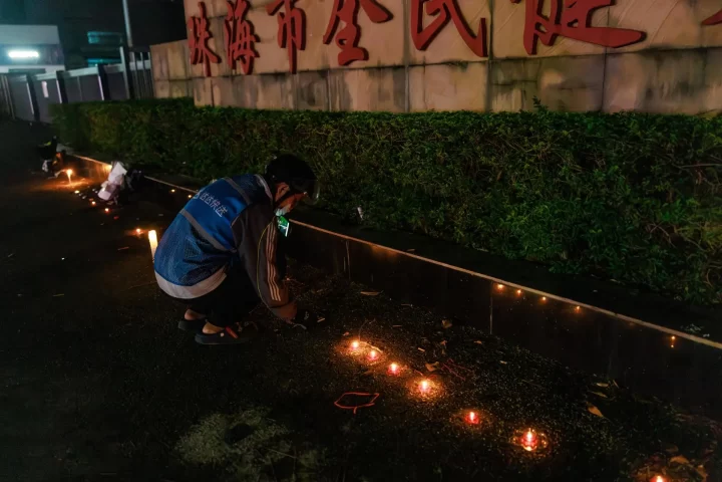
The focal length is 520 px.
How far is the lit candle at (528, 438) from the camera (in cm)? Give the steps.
Edges: (529, 428), (529, 451)
Real size ≈ 12.9 cm
Size in pixels = 451 - 428 = 23 px
Distance = focal length * real size / size in pixels = 520 * 12.9 / 23 = 291.7 cm
